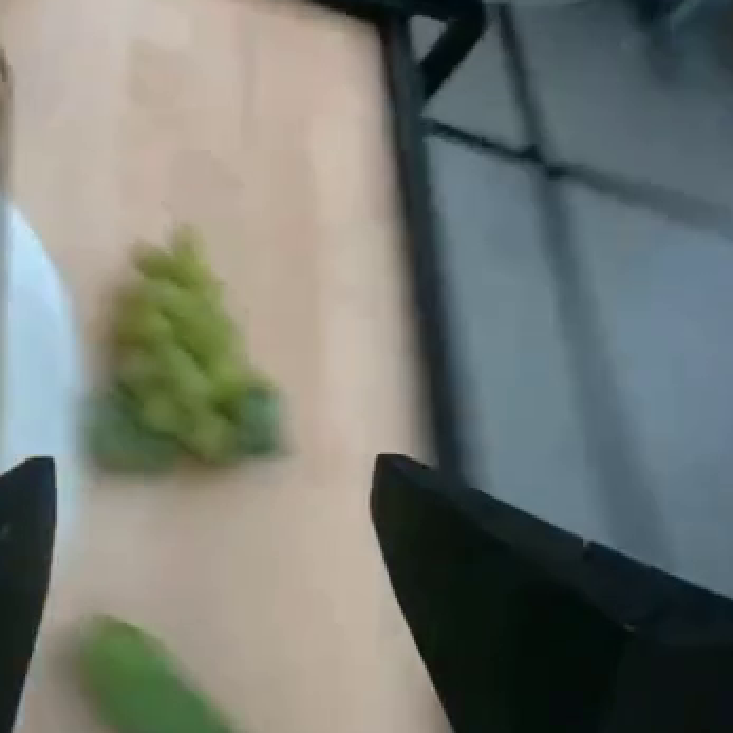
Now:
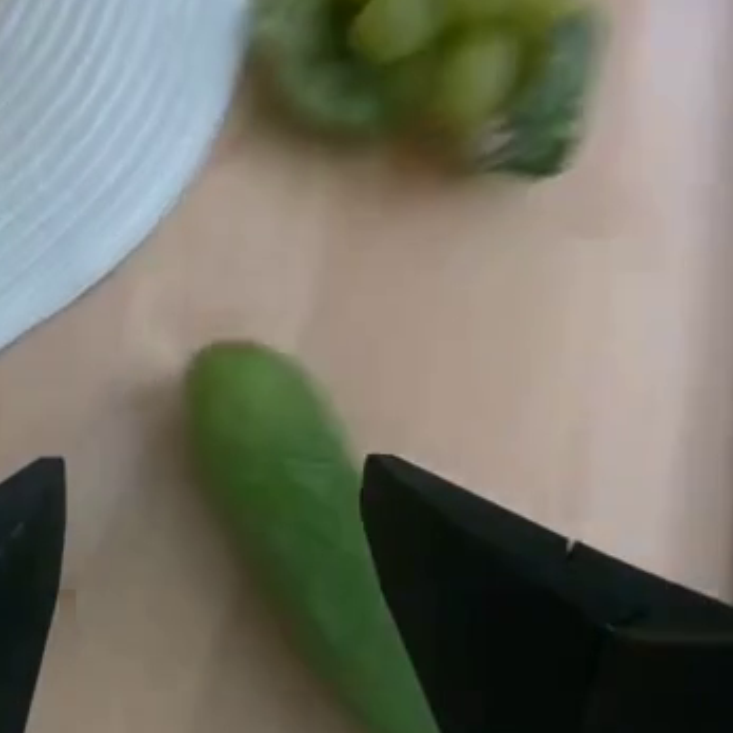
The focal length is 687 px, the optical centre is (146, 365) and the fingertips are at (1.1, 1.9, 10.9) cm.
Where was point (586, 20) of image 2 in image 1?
[263, 388]
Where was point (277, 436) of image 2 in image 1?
[137, 676]
